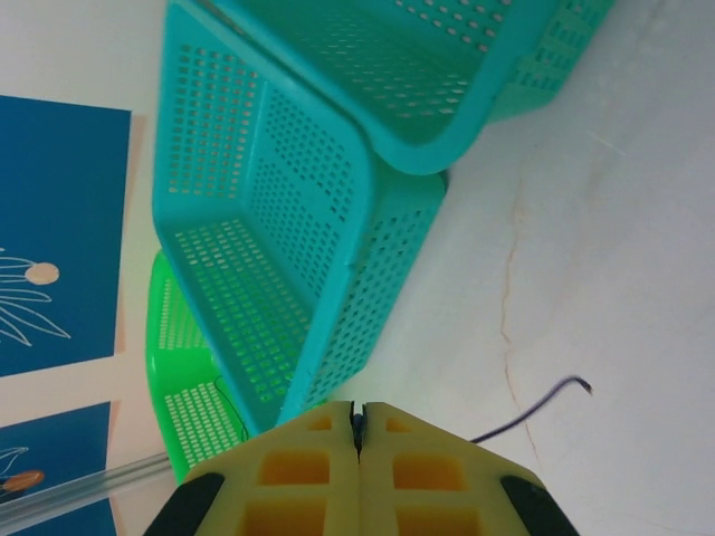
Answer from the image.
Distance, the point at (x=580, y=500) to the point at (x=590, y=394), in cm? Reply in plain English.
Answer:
The point at (x=580, y=500) and the point at (x=590, y=394) are 6.5 cm apart.
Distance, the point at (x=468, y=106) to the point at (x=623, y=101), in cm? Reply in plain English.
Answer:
The point at (x=468, y=106) and the point at (x=623, y=101) are 10.5 cm apart.
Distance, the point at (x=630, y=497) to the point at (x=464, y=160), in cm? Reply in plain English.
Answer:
The point at (x=630, y=497) and the point at (x=464, y=160) are 21.4 cm apart.
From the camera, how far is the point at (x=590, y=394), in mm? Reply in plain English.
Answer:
The point at (x=590, y=394) lies at roughly 240 mm from the camera.
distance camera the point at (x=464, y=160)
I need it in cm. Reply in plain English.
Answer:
The range from the camera to the point at (x=464, y=160) is 29.0 cm.
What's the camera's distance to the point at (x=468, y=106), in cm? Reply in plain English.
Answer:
The point at (x=468, y=106) sits 16.3 cm from the camera.
